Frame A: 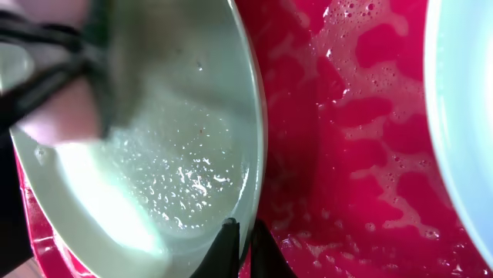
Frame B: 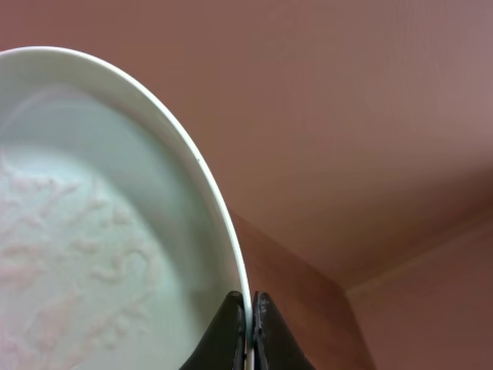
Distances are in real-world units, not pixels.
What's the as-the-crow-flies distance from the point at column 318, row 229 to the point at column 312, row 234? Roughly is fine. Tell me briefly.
Straight line: 2 cm.

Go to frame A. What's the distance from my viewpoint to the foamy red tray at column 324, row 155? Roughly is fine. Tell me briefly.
9 cm from the camera.

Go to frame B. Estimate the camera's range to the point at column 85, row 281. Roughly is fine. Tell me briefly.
12 cm.

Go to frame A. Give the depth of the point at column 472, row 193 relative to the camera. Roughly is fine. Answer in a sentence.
The depth is 7 cm.

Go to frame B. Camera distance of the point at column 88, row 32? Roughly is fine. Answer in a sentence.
It's 40 cm away.

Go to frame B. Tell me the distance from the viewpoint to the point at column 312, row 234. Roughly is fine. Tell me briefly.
About 77 cm.

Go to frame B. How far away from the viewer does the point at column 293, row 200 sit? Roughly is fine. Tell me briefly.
Around 68 cm.

